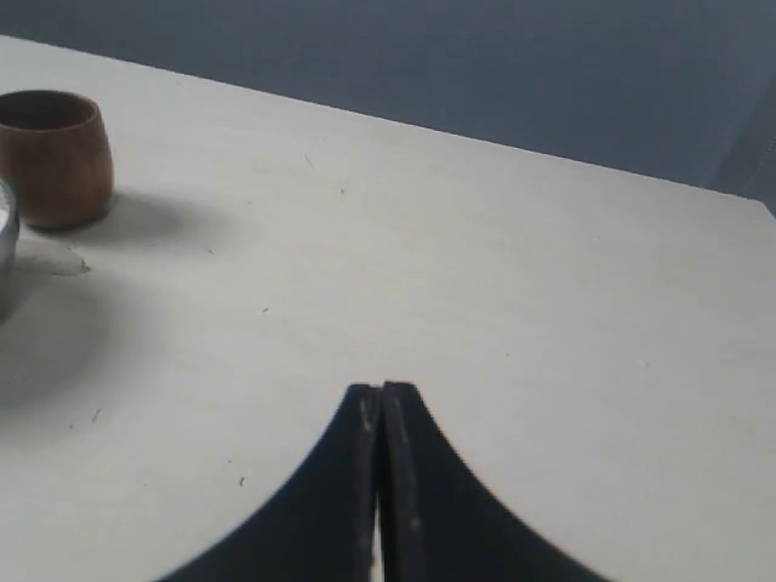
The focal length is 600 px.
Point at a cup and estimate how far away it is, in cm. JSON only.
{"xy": [55, 150], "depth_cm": 36.9}
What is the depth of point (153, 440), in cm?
29.7
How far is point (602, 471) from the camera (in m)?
0.33
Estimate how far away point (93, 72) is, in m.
0.63
